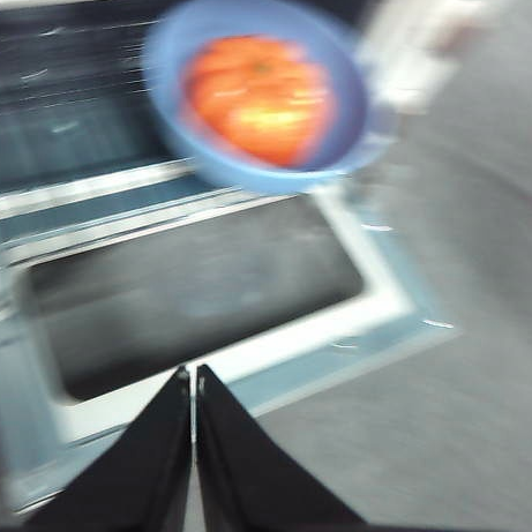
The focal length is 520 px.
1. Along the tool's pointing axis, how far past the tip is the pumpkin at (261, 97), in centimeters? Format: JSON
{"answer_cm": 21.2}
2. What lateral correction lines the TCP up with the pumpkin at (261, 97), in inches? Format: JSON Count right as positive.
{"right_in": 1.5}
